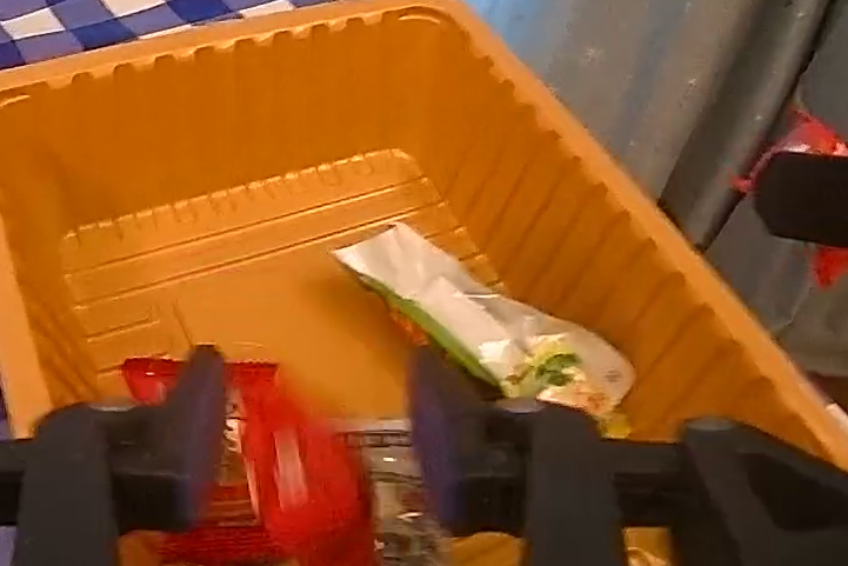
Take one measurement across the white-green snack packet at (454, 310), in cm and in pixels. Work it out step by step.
Actual span: about 11.2 cm
Edges: (345, 247), (618, 404)
Apparent span = sqrt((618 - 345)^2 + (404 - 247)^2) = 315 px
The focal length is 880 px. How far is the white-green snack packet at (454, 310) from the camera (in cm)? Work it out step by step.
Distance = focal length * actual span / apparent span = 880 * 11.2 / 315 = 31.3 cm
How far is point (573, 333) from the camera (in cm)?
28.6
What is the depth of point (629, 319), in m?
0.285
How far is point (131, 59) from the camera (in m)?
0.321
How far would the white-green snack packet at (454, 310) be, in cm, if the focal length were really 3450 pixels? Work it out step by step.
Distance = focal length * actual span / apparent span = 3450 * 11.2 / 315 = 122.7 cm
